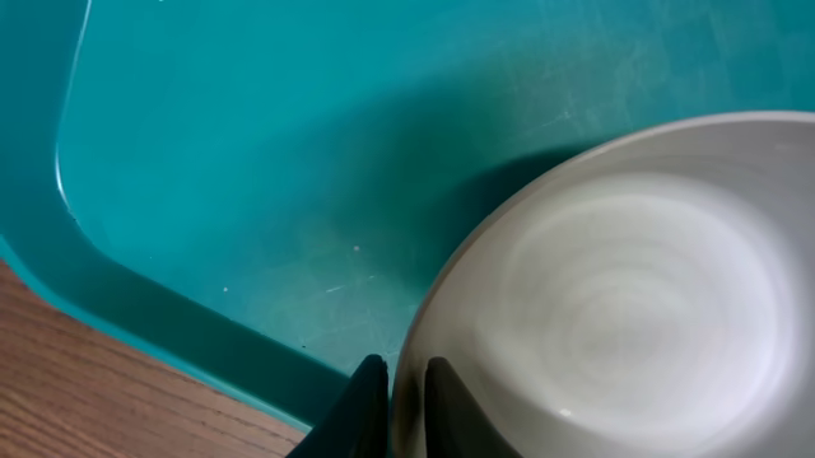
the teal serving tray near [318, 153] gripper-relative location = left by 3 cm, up by 4 cm and forward by 5 cm
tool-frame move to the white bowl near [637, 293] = right by 6 cm, up by 1 cm and forward by 2 cm
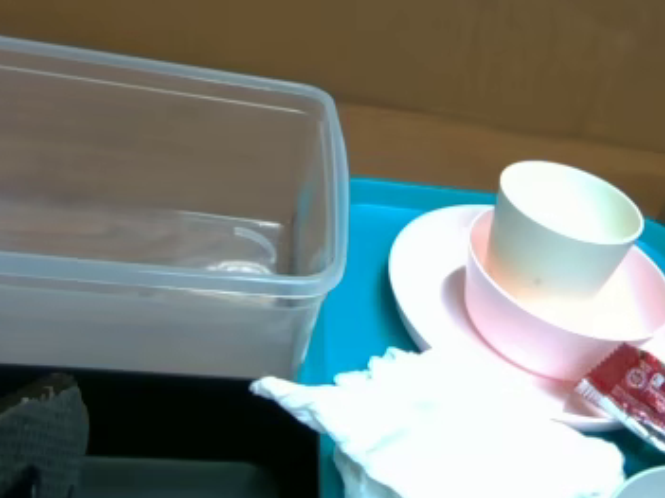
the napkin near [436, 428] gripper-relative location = right by 2 cm, down by 12 cm and forward by 11 cm
